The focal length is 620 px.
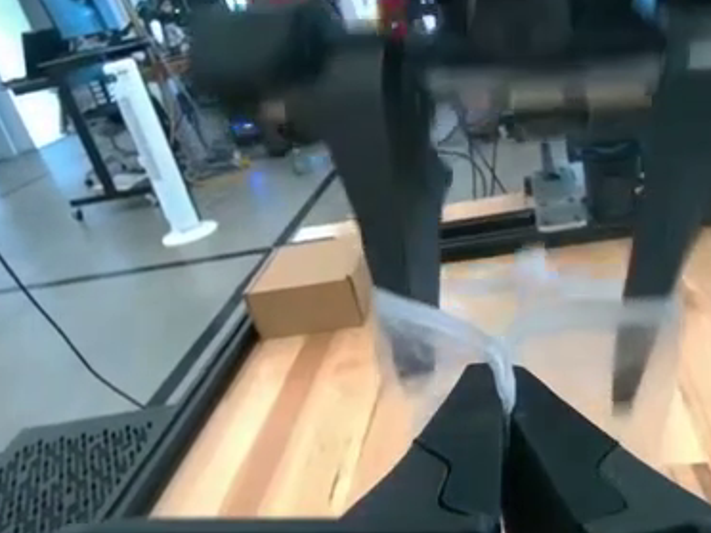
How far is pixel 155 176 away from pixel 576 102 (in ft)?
11.27

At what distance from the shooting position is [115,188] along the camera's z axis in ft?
13.61

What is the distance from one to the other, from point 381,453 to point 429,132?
0.955 ft

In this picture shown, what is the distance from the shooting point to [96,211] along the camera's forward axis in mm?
4532

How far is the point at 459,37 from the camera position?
161 mm

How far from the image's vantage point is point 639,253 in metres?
0.13

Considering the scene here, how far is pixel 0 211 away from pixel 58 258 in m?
1.87

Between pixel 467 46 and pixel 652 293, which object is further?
pixel 467 46

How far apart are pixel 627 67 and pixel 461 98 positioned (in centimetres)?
4.4

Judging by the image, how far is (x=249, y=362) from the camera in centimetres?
58.3

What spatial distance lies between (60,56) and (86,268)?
128.7 centimetres

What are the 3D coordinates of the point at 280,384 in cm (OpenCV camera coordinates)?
(-6.2, 10.1, 53.5)

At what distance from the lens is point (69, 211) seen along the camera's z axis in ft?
15.36

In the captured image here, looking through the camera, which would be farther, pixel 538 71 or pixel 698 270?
pixel 698 270

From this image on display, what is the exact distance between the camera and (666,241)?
0.421 ft

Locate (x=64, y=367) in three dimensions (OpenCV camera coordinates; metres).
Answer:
(-1.060, 0.377, 2.425)

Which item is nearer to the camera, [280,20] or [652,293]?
[652,293]

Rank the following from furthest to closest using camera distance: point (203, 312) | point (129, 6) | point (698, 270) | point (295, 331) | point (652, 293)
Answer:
point (129, 6) → point (203, 312) → point (295, 331) → point (698, 270) → point (652, 293)

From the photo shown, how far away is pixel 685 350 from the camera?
420mm

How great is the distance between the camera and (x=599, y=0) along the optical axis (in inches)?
5.70

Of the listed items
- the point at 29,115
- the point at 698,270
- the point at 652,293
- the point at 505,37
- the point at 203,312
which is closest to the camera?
the point at 652,293

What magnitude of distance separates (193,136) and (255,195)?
1132 millimetres

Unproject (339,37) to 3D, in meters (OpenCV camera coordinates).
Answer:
(-0.004, -0.060, 0.166)
